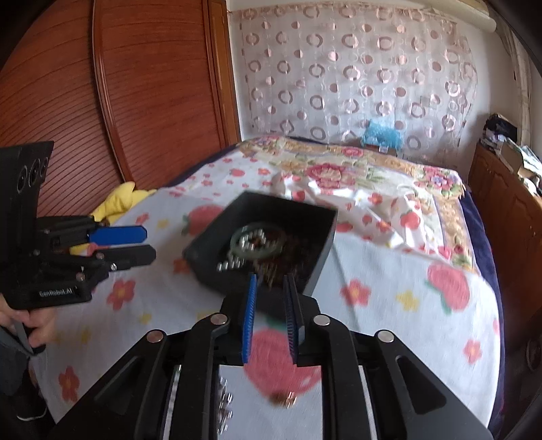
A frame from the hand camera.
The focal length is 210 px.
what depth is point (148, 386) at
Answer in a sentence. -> Point (148, 386) sits 1.6 inches from the camera.
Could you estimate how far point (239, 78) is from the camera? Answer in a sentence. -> The z-distance from the camera to point (239, 78) is 69.8 inches.
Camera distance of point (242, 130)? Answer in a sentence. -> From the viewpoint of this photo, point (242, 130) is 86.8 inches away.
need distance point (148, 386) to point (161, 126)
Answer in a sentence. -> distance from point (148, 386) to point (161, 126) is roughly 42.4 inches
